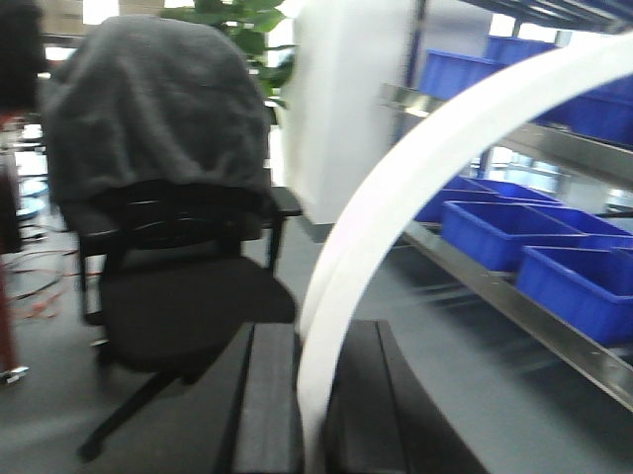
Q1. Tell me the distance between point (x=328, y=58) and the white curved PVC pipe @ (x=416, y=168).
[A] 13 ft
[B] 7 ft
[C] 25 ft
A1. B

Q2. Which is the more distant of point (x=531, y=244) and the white curved PVC pipe @ (x=416, y=168)?
[A] the white curved PVC pipe @ (x=416, y=168)
[B] point (x=531, y=244)
A2. B

Q3. Distance of point (x=442, y=114) relative to point (x=539, y=372)?
[A] 4 ft
[B] 6 ft
A3. B

